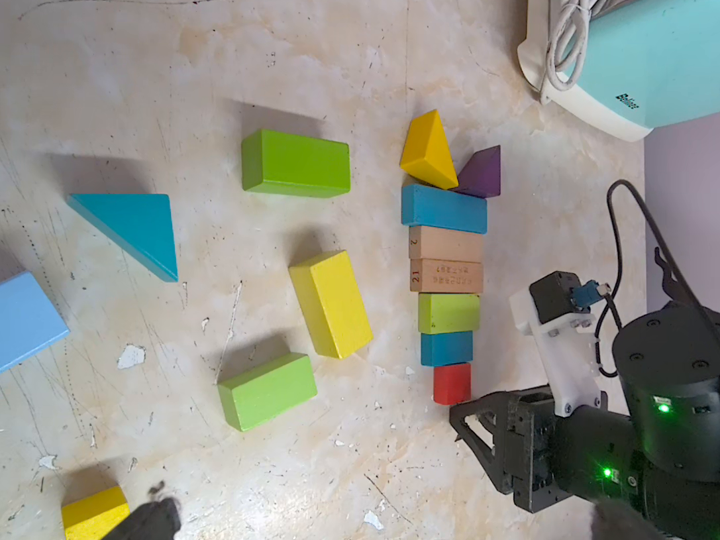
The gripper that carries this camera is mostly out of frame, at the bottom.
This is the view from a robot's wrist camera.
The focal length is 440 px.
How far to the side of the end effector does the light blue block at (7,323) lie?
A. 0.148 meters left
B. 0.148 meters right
A
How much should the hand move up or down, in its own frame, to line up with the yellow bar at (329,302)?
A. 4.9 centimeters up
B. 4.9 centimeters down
B
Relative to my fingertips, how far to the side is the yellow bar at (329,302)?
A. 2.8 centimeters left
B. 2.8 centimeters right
A
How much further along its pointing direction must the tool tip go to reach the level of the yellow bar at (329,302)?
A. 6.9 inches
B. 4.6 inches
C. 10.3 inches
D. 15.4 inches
A
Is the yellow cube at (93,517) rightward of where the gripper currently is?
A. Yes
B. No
B
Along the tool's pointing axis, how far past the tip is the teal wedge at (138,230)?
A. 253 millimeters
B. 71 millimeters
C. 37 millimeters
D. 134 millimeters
D
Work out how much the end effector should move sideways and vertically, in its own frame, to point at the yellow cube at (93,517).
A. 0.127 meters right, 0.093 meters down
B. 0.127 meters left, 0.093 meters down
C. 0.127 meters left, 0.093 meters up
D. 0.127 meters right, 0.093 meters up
B
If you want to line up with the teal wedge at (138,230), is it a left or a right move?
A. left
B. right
A
